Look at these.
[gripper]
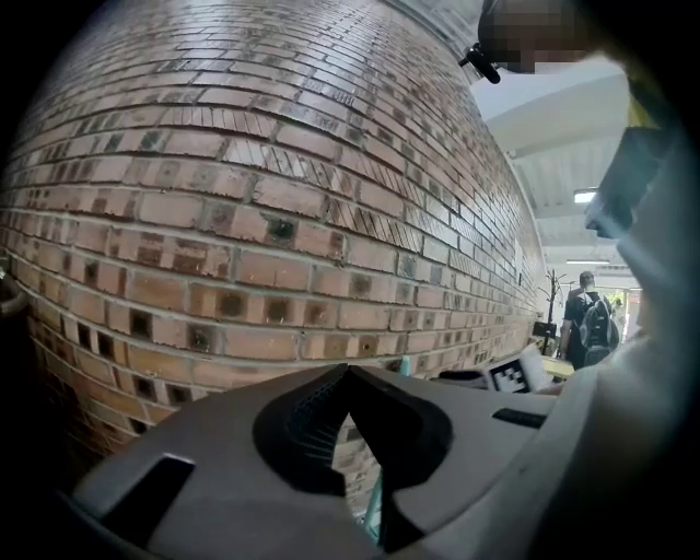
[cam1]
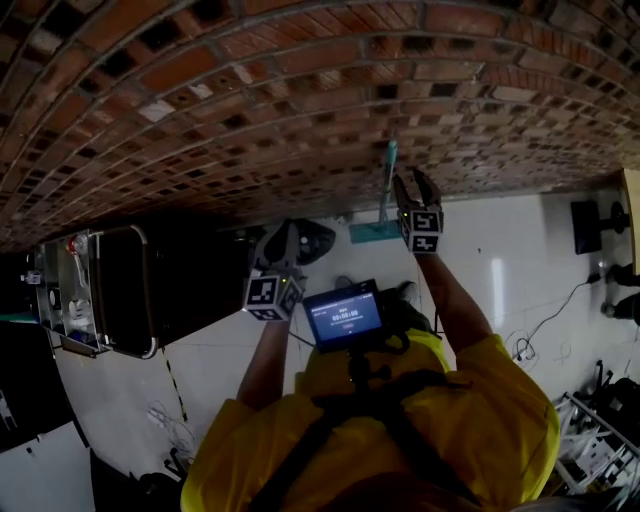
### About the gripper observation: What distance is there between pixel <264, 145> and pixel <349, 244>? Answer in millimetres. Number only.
234

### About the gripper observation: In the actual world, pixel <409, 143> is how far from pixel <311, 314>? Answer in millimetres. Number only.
496

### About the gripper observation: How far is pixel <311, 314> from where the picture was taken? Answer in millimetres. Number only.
271

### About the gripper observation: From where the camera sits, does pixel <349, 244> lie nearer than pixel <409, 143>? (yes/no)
Yes

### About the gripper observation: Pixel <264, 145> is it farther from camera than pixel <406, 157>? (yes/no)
No

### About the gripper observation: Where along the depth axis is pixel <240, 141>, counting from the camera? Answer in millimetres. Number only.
197

